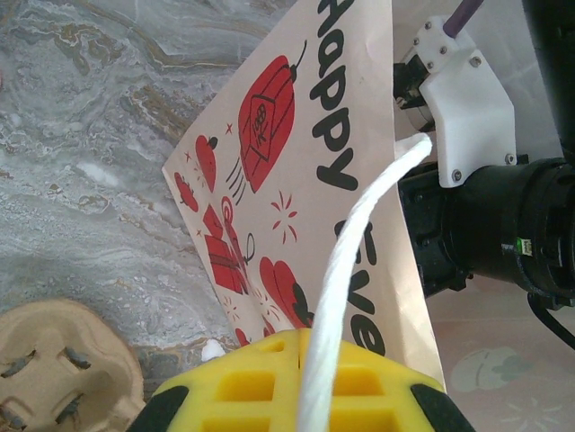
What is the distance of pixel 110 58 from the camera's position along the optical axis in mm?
319

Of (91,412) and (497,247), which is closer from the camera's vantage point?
(497,247)

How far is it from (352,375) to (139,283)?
0.860 ft

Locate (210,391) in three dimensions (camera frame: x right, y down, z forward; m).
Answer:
(-0.014, 0.031, 0.062)

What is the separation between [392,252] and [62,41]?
34.1 centimetres

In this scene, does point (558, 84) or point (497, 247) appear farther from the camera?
point (497, 247)

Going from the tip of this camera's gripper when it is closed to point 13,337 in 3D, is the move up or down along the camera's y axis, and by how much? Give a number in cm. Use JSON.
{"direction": "down", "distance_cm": 4.0}

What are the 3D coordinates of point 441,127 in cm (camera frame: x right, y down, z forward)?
(7.2, -4.3, 16.9)

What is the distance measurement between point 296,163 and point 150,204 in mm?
203

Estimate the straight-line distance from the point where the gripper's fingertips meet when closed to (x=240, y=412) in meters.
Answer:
0.037

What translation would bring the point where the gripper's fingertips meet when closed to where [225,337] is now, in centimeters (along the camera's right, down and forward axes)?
(-6.1, 7.3, 22.3)

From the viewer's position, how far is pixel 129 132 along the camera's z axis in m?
0.314

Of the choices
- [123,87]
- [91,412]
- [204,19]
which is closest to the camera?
[91,412]

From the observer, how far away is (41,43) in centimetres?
29.4

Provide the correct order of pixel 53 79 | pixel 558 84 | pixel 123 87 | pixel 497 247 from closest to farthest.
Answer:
pixel 558 84 → pixel 497 247 → pixel 53 79 → pixel 123 87

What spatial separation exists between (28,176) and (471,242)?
12.21 inches

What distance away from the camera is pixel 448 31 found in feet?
0.559

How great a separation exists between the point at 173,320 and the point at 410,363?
23.7 centimetres

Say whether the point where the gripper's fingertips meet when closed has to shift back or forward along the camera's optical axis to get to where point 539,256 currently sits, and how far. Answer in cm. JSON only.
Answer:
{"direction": "forward", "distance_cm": 4.6}

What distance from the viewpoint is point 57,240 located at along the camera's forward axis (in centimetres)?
27.0

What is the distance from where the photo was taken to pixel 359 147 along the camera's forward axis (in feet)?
0.398

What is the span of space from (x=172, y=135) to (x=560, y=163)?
0.297m

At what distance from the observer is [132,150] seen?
31.1 cm

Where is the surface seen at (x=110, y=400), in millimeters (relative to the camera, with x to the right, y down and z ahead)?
(-124, 126, 239)

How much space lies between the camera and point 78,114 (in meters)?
0.296

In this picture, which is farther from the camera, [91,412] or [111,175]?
[111,175]

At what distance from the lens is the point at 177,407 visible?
0.057 metres
